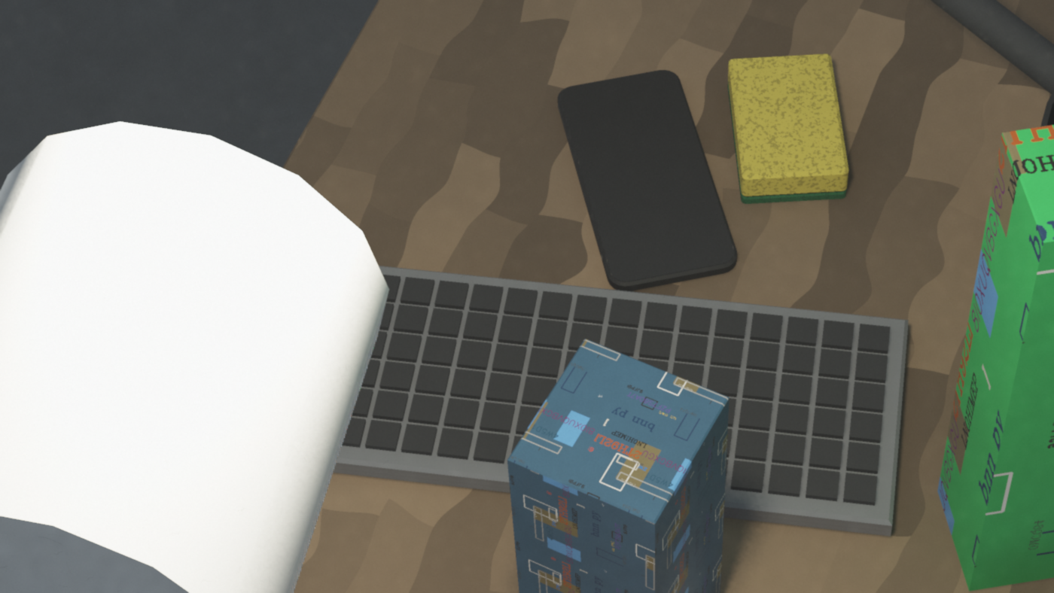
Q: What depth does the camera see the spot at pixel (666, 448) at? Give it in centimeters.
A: 101 cm
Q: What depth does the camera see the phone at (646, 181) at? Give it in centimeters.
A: 133 cm
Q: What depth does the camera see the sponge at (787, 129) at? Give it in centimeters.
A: 133 cm
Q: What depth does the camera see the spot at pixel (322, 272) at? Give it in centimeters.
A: 52 cm
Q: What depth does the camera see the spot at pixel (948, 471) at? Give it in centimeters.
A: 117 cm
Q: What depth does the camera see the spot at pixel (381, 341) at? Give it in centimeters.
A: 126 cm
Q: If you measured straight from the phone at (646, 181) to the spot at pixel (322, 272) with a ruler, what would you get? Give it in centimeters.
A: 82 cm
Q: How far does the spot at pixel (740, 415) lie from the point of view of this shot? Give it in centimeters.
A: 122 cm
